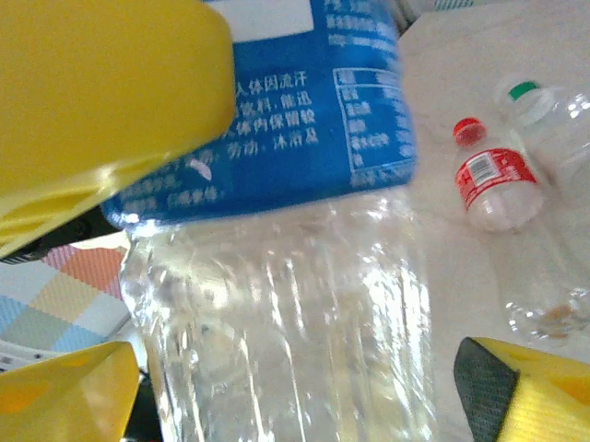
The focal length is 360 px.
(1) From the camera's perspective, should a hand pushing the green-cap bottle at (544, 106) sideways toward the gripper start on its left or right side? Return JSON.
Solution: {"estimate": "right"}
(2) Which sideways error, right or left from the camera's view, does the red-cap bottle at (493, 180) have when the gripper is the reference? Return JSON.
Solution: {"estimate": "right"}
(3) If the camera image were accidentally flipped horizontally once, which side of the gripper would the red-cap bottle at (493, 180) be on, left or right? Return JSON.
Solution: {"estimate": "left"}
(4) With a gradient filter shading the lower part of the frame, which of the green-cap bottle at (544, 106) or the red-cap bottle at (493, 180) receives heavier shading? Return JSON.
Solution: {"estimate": "the red-cap bottle"}
